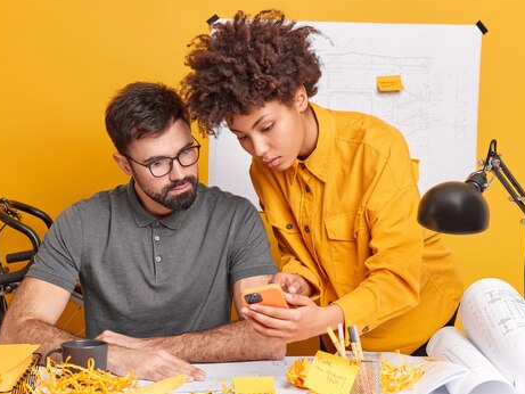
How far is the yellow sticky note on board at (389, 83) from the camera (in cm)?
298.6
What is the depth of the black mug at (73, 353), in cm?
155.4
